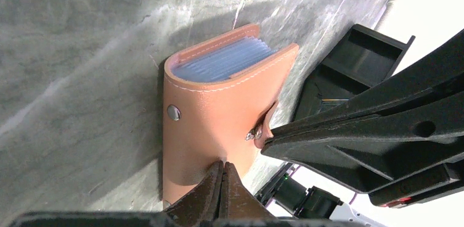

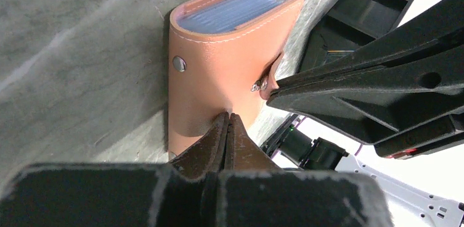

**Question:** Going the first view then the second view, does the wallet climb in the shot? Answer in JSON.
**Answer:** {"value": "yes"}

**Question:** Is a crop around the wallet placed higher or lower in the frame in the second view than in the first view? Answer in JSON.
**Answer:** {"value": "higher"}

